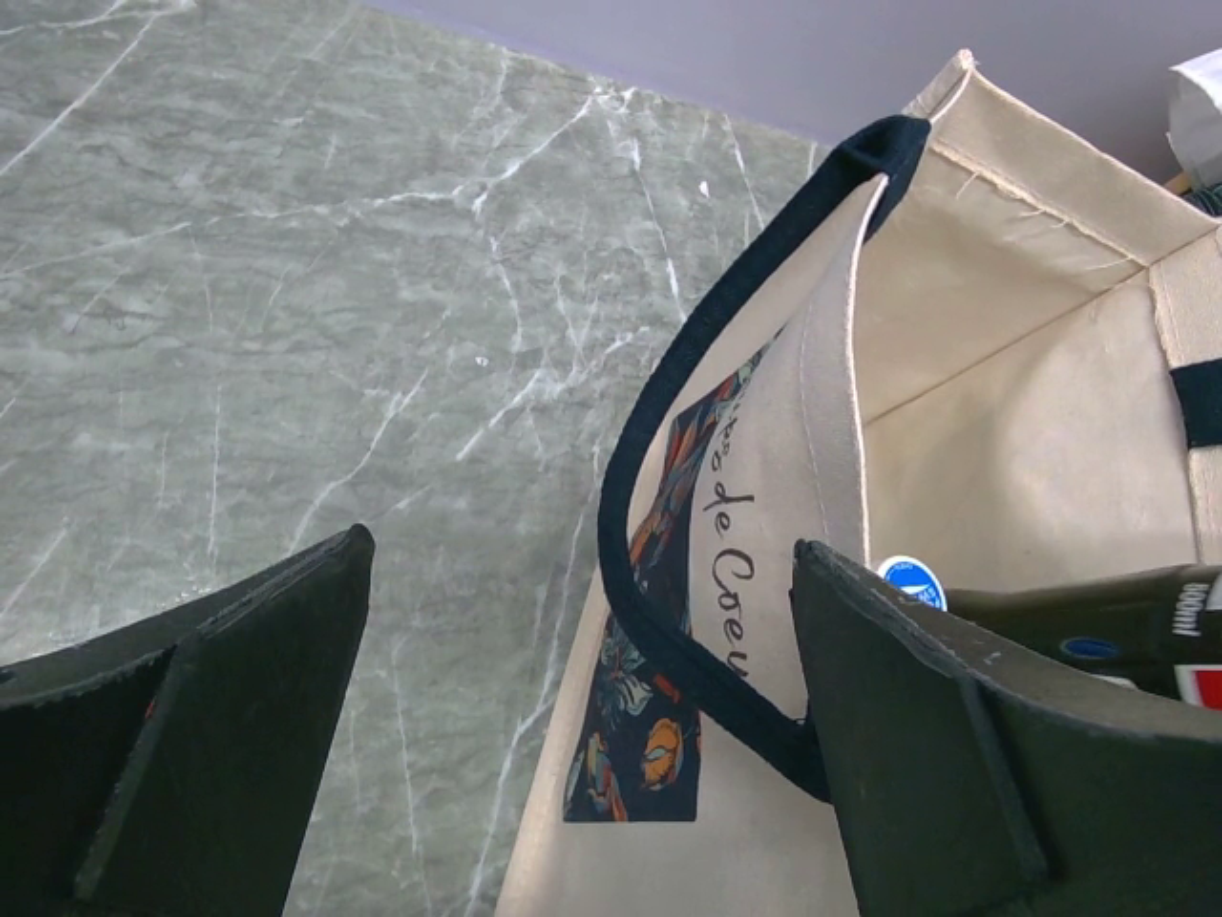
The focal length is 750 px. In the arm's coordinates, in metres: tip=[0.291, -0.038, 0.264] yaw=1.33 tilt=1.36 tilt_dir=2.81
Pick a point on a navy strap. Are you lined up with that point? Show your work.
Navy strap: pixel (888, 148)
Spot straight below the gripper: (394, 711)
Gap right in the picture ~ 0.099 m
Gap up in the picture ~ 0.149 m
Picture right, in the arm's axes = (cos(yaw), sin(yaw)) = (cos(1.33), sin(1.33)) = (0.238, 0.971)
Picture up, in the arm's axes = (-sin(yaw), cos(yaw)) = (-0.971, 0.238)
Move = gap right * picture right + gap up * picture up = 0.099 * (0.238, 0.971) + 0.149 * (-0.971, 0.238) = (-0.121, 0.132) m
Goal = tip + move = (0.291, -0.038) + (-0.121, 0.132) = (0.170, 0.094) m
Length of the move = sqrt((-0.121)**2 + 0.132**2) = 0.179 m
Lined up (within 0.02 m)? 0.179 >= 0.02, so no
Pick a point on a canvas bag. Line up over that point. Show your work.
Canvas bag: pixel (974, 392)
Spot straight below the gripper: (394, 711)
Gap right in the picture ~ 0.257 m
Gap up in the picture ~ 0.159 m
Picture right, in the arm's axes = (cos(yaw), sin(yaw)) = (cos(1.33), sin(1.33)) = (0.238, 0.971)
Picture up, in the arm's axes = (-sin(yaw), cos(yaw)) = (-0.971, 0.238)
Move = gap right * picture right + gap up * picture up = 0.257 * (0.238, 0.971) + 0.159 * (-0.971, 0.238) = (-0.093, 0.287) m
Goal = tip + move = (0.291, -0.038) + (-0.093, 0.287) = (0.198, 0.249) m
Length of the move = sqrt((-0.093)**2 + 0.287**2) = 0.302 m
Already lined up (within 0.02 m)? 0.302 >= 0.02, so no
